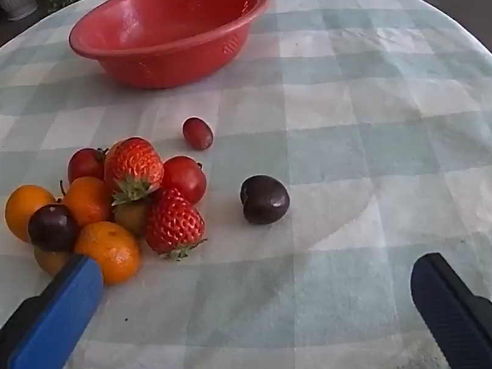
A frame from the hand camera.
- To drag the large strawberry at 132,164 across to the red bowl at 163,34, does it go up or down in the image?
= up
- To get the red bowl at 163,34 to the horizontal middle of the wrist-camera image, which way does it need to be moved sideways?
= right
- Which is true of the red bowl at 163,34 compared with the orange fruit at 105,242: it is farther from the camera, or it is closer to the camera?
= farther
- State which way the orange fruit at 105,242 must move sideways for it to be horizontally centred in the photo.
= right
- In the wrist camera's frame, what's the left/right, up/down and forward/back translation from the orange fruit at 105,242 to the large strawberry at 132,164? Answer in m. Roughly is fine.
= 0.01 to the right, 0.04 up, 0.01 forward
